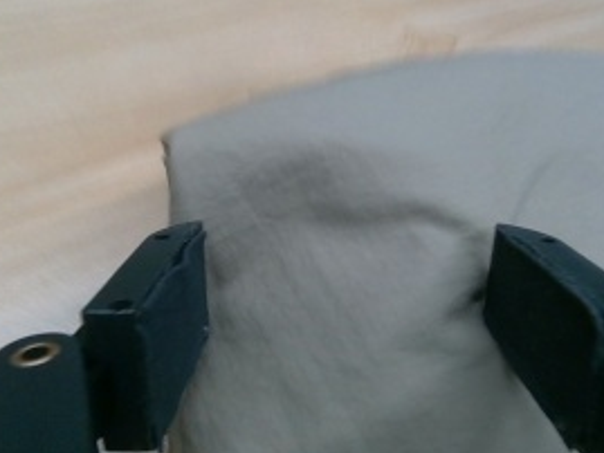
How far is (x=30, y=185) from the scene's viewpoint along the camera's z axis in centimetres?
15.4

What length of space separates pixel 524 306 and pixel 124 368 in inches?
2.76

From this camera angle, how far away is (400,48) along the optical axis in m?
0.245

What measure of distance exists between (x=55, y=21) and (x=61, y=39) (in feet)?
0.042

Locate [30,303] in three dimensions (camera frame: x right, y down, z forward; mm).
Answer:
(-74, 21, 132)

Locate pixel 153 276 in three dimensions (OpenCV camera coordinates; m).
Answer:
(-0.024, 0.008, 0.079)

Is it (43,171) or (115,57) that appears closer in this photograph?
(43,171)

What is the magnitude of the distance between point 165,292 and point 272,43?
0.175m

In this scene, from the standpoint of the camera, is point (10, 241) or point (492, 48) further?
point (492, 48)

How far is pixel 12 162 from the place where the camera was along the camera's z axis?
6.19 inches

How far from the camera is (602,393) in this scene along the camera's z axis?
0.230 feet

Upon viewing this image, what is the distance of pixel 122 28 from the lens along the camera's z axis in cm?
20.9

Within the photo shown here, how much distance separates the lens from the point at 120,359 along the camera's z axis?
0.228ft

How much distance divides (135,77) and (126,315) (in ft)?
0.491

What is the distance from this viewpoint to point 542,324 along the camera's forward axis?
84 mm

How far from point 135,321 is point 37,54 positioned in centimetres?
16.5

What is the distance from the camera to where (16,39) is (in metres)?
0.191

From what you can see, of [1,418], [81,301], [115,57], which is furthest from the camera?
[115,57]

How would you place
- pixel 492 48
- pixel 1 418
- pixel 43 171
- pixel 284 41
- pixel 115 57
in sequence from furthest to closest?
pixel 492 48, pixel 284 41, pixel 115 57, pixel 43 171, pixel 1 418

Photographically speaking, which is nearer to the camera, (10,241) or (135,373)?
(135,373)

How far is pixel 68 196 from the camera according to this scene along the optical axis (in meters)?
0.154

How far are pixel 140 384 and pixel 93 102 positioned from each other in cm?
14.1

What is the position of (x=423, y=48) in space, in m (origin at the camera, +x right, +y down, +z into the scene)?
(0.062, -0.091, 0.250)
